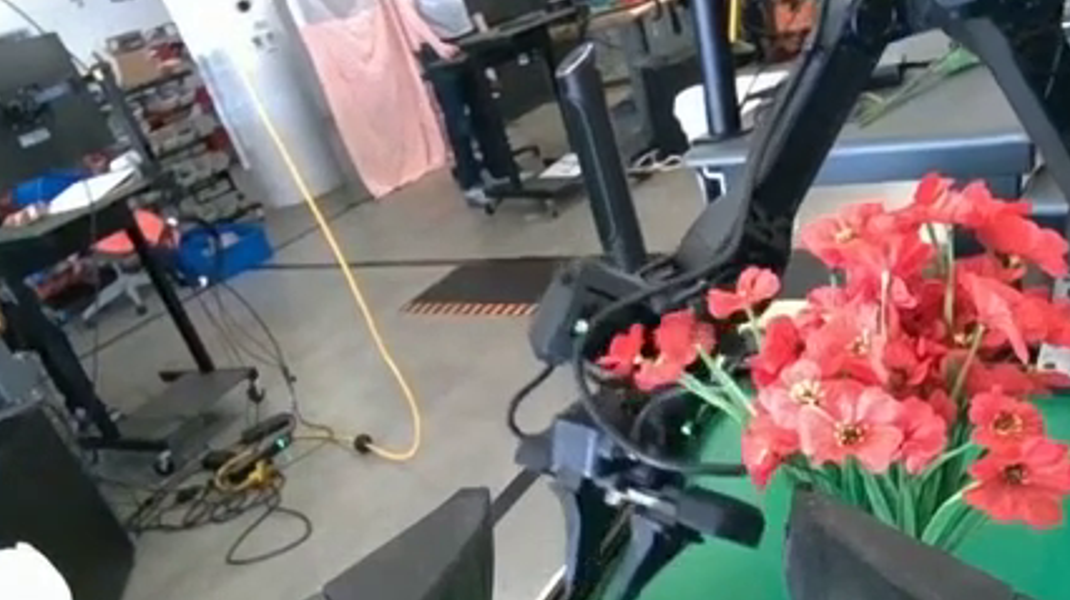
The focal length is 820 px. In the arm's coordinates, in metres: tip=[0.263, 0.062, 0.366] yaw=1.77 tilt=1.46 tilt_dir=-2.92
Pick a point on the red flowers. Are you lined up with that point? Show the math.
Red flowers: pixel (938, 400)
Spot straight below the gripper: below the image
Error right in the image ≈ 0.107 m
Error up in the image ≈ 0.180 m
Image right, in the arm's axes = (cos(yaw), sin(yaw)) = (cos(1.77), sin(1.77)) = (-0.198, 0.980)
Image up, in the arm's axes = (-sin(yaw), cos(yaw)) = (-0.980, -0.198)
Move = error right · image right + error up · image up = 0.107 · (-0.198, 0.980) + 0.180 · (-0.980, -0.198) = (-0.198, 0.069) m
Target = tip + move = (0.263, 0.062) + (-0.198, 0.069) = (0.065, 0.131) m
Length of the move = √((-0.198)² + 0.069²) = 0.210 m
Lined up (within 0.02 m)? 0.210 ≥ 0.02, so no
